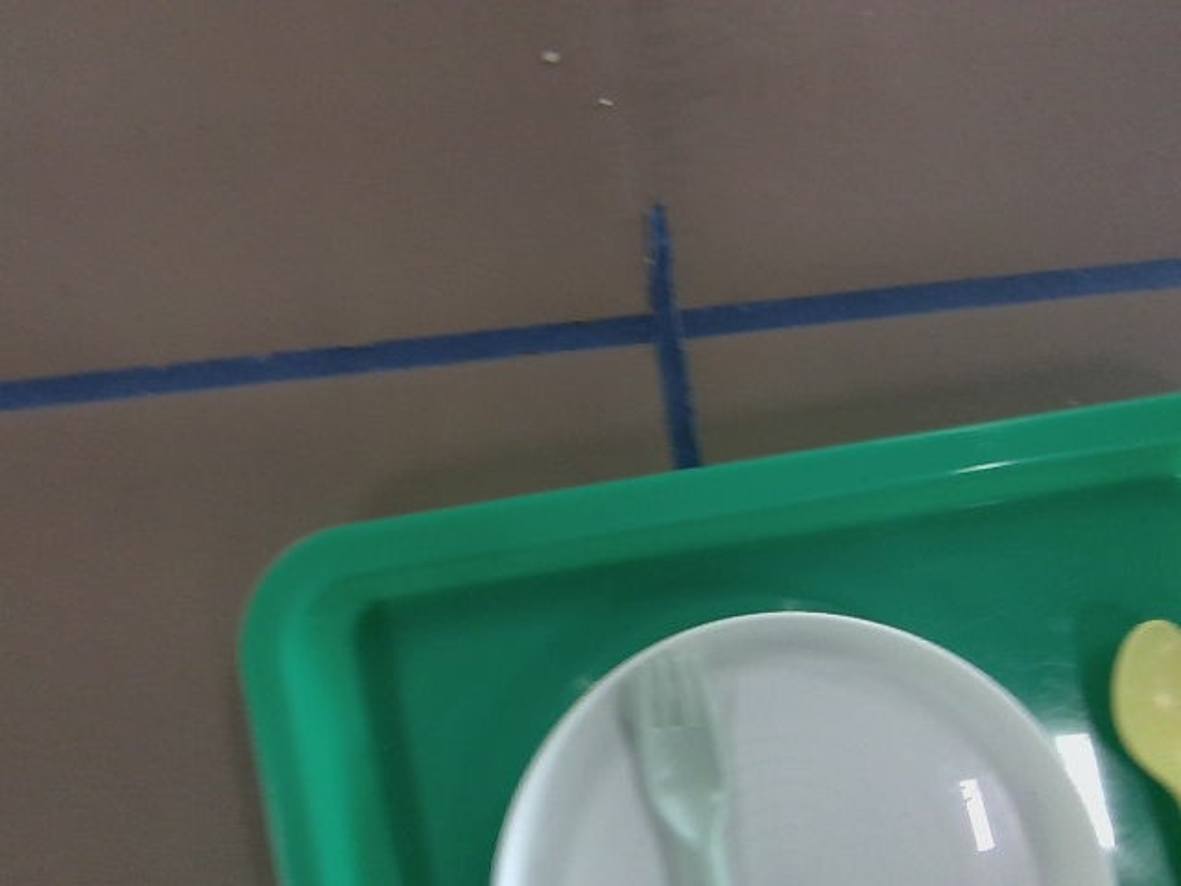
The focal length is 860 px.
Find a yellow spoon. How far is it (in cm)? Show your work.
Pixel: (1146, 682)
Edges: (1145, 622), (1145, 770)
Apparent span = 770 - 622 = 148 px
Real span ≈ 4.5 cm
Depth = focal length × real span / apparent span = 860 × 4.5 / 148 = 26.1 cm
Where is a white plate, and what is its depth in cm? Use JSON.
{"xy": [882, 765], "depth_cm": 26.5}
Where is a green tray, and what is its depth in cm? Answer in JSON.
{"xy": [419, 646], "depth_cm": 27.1}
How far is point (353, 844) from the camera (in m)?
0.256
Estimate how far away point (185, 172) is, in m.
0.281
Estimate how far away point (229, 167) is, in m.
0.281
